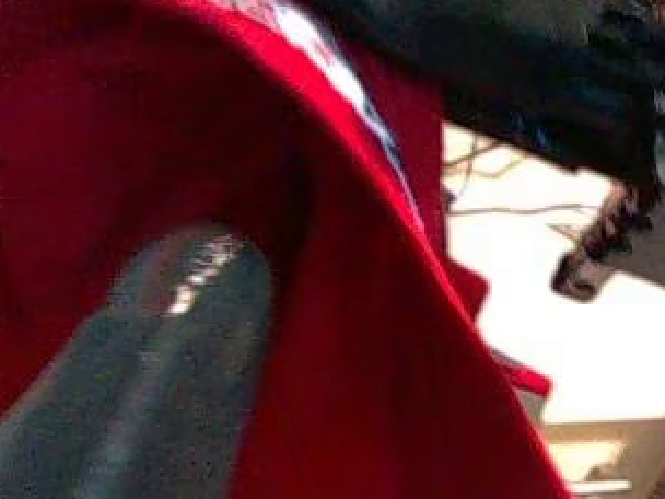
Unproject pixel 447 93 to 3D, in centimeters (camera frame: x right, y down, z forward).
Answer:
(2.1, -2.9, 16.1)

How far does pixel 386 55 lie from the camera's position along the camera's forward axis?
0.517 ft

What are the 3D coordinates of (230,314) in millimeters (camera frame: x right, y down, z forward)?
(-9, 6, 85)

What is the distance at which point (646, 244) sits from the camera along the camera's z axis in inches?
6.40

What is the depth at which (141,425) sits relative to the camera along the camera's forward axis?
0.07 m

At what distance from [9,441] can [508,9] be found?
0.396ft

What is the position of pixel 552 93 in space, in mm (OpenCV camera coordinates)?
(40, -28, 156)

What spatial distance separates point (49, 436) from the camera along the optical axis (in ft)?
0.21

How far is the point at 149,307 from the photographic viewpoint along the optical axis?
0.08 meters

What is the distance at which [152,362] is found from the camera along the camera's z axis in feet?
0.24

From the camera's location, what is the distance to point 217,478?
7.8cm

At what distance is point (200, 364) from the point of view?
3.00 inches

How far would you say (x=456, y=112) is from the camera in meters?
0.16

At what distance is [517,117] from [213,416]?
0.10 meters

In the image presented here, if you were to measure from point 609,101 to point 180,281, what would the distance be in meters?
0.10
